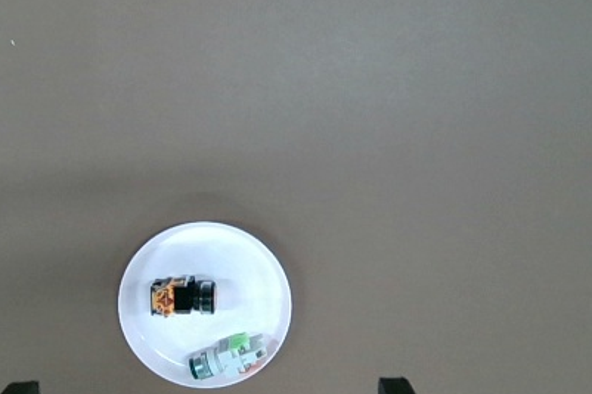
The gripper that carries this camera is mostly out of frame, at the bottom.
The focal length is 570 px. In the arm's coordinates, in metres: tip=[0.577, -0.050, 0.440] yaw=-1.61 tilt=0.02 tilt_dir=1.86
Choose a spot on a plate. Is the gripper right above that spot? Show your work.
Plate: at (216, 253)
Spot straight below the gripper: (240, 187)
Error right in the picture: about -0.026 m
Error up in the picture: about -0.070 m
Picture right, in the arm's axes = (cos(yaw), sin(yaw)) = (cos(-1.61), sin(-1.61)) = (-0.039, -0.999)
Picture up, in the arm's axes = (-sin(yaw), cos(yaw)) = (0.999, -0.039)
Move = error right * picture right + error up * picture up = -0.026 * (-0.039, -0.999) + (-0.070) * (0.999, -0.039) = (-0.069, 0.029) m
Goal = tip + move = (0.577, -0.050) + (-0.069, 0.029) = (0.508, -0.021) m
Length of the move = sqrt((-0.069)^2 + 0.029^2) = 0.075 m
Lined up (within 0.02 m)? 0.075 >= 0.02, so no
